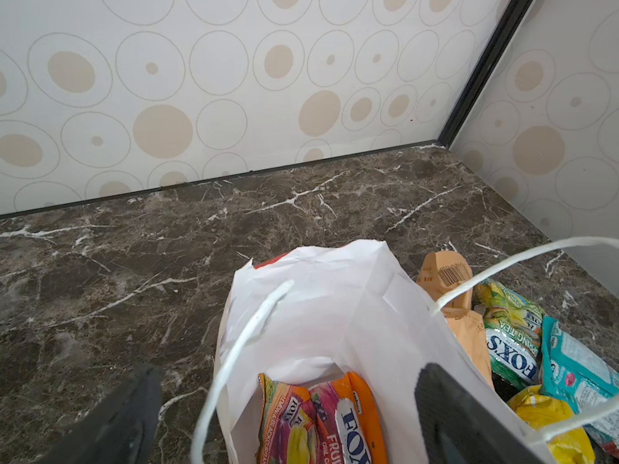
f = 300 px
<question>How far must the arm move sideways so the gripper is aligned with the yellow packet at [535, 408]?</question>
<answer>Roughly 30.3 cm right.</answer>
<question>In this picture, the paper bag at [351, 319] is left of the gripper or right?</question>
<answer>Right for the paper bag at [351, 319].</answer>
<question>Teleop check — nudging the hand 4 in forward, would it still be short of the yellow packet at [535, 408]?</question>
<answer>Yes</answer>
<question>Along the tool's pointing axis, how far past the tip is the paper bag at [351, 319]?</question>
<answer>16.5 cm more.</answer>
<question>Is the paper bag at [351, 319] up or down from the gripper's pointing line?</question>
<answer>Move down.</answer>
